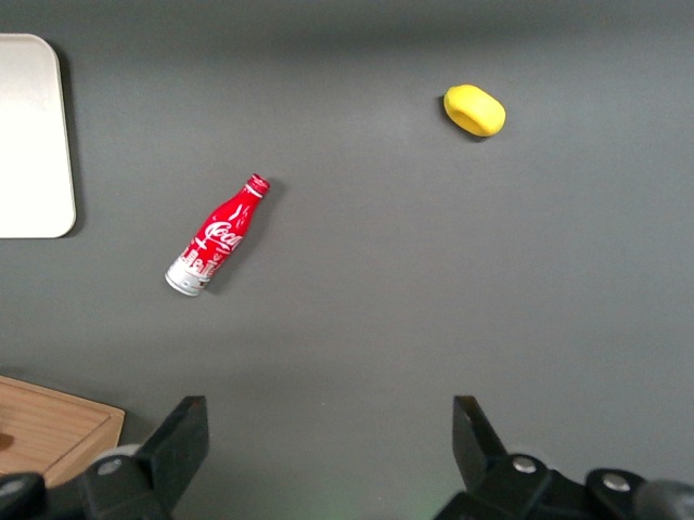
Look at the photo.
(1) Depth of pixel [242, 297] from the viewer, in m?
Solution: In this image, the depth of pixel [242, 297] is roughly 0.608 m.
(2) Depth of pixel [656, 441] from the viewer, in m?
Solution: In this image, the depth of pixel [656, 441] is roughly 0.643 m.
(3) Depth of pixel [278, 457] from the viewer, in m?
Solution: In this image, the depth of pixel [278, 457] is roughly 0.641 m.
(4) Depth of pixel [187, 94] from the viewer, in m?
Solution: In this image, the depth of pixel [187, 94] is roughly 0.567 m.
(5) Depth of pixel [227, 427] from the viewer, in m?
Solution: In this image, the depth of pixel [227, 427] is roughly 0.632 m.
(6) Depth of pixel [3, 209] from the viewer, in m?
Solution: In this image, the depth of pixel [3, 209] is roughly 0.582 m.
